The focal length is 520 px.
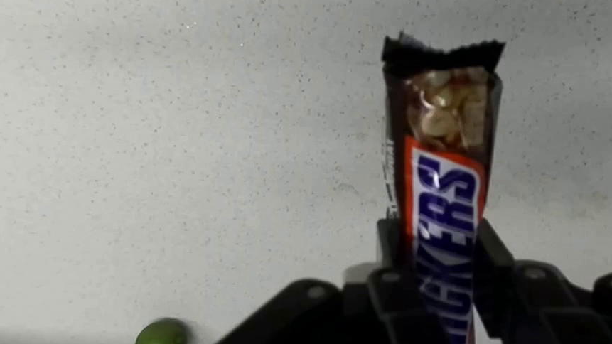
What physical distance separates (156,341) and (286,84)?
1.211ft

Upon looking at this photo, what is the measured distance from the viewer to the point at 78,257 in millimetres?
628

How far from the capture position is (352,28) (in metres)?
0.441

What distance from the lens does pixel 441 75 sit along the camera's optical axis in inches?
5.68

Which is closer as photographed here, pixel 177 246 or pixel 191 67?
pixel 191 67

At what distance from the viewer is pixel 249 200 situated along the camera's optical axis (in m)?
0.550

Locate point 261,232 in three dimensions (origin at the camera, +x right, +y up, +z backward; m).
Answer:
(-0.048, -0.067, -0.570)

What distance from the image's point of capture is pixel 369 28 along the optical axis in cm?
43.9

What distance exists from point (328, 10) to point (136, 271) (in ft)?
1.261

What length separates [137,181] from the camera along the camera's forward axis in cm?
55.6

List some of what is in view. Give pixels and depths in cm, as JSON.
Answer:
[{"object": "chocolate bar", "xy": [444, 159], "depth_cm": 15.0}]

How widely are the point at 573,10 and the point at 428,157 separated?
0.335 m

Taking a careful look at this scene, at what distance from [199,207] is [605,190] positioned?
411mm

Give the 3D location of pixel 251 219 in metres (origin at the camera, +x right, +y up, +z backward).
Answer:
(-0.058, -0.051, -0.562)

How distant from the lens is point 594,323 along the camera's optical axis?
9.5 cm

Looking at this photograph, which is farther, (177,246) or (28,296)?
(28,296)

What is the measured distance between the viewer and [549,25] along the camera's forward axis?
0.418 metres

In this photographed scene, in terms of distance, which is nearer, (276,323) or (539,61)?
(276,323)
